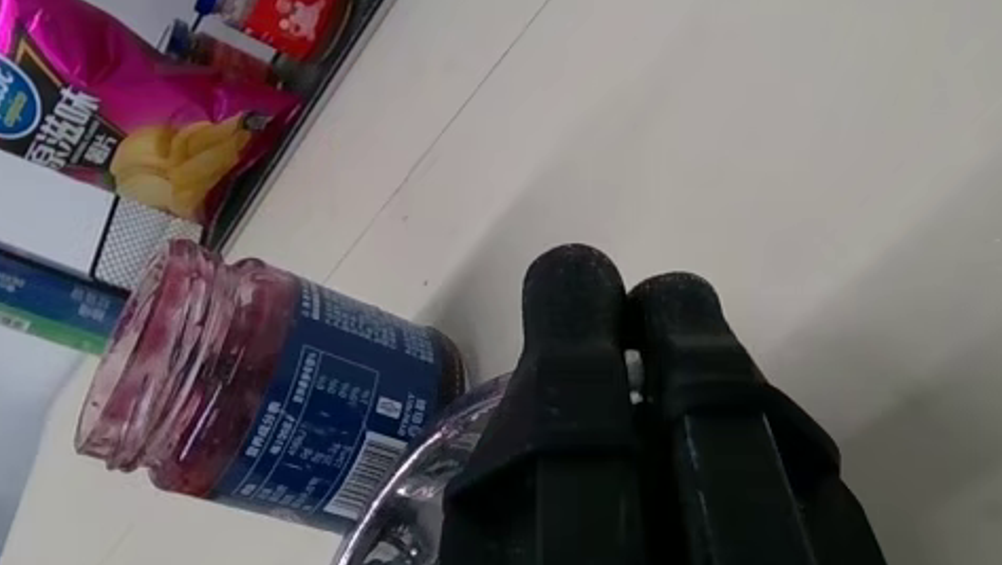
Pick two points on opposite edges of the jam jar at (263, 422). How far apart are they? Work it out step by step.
Actual span ≈ 5.6 cm
Edges: (231, 504), (317, 285)
Apparent span = sqrt((317 - 231)^2 + (504 - 285)^2) = 235 px
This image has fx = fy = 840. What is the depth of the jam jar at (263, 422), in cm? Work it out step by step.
Depth = focal length * actual span / apparent span = 840 * 5.6 / 235 = 20.0 cm
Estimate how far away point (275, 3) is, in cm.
48.3
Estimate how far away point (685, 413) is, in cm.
7.0
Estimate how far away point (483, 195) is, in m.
0.267
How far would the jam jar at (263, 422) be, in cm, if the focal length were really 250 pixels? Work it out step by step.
Depth = focal length * actual span / apparent span = 250 * 5.6 / 235 = 6.0 cm
